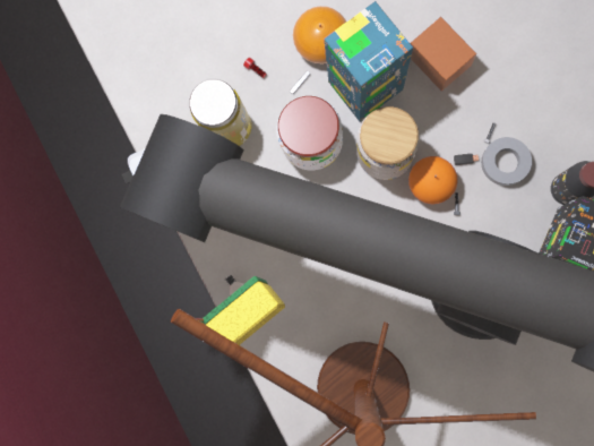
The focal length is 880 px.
Where along the depth axis is the sponge at <244, 310>, counting from the camera? (Unit: inches) No need to be exact. Digits only.

30

distance from camera to the box at <591, 234>? (Unit: inches) No need to be exact. Digits only.

41

Between the box at <591, 234> and pixel <390, 121>, how far is it? (Unit: inches) No need to be exact. Digits only.

10

